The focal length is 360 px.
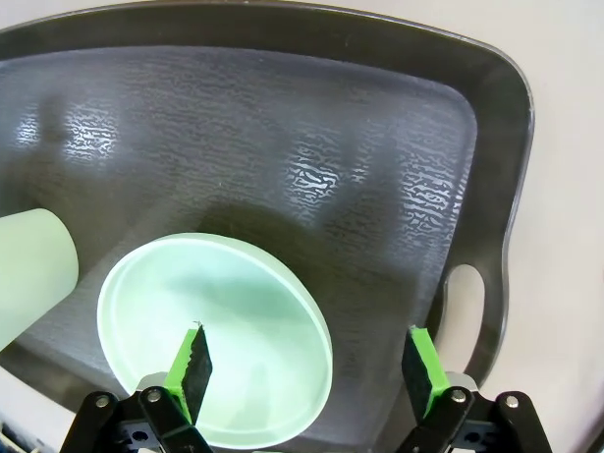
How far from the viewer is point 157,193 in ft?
0.615

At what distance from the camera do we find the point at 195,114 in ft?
0.572

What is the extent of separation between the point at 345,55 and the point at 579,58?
13.5 centimetres

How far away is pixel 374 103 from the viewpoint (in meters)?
0.161

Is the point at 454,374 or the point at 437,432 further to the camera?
the point at 454,374

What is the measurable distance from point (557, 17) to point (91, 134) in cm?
27.7

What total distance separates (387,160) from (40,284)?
0.665 ft

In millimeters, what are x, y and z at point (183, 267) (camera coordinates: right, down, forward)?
(-62, 21, 179)

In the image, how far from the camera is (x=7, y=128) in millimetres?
194

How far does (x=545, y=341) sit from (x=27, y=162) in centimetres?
36.9

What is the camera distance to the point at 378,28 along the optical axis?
13.2 cm

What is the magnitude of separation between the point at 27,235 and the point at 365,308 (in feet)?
0.655

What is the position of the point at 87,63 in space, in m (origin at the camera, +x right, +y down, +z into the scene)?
(-0.130, -0.101, 0.175)

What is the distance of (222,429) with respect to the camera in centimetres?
16.3

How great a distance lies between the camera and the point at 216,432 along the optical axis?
0.162 meters

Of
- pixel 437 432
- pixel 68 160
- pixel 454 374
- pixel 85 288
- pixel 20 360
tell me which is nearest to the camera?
pixel 437 432

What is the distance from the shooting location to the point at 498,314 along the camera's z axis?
14.6 centimetres

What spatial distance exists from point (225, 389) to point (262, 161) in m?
0.124

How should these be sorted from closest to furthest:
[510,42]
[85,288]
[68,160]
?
[510,42] → [68,160] → [85,288]

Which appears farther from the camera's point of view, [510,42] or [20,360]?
[20,360]

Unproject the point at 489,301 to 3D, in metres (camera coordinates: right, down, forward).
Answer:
(0.089, 0.035, 0.151)

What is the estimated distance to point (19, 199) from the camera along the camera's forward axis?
20.6 cm
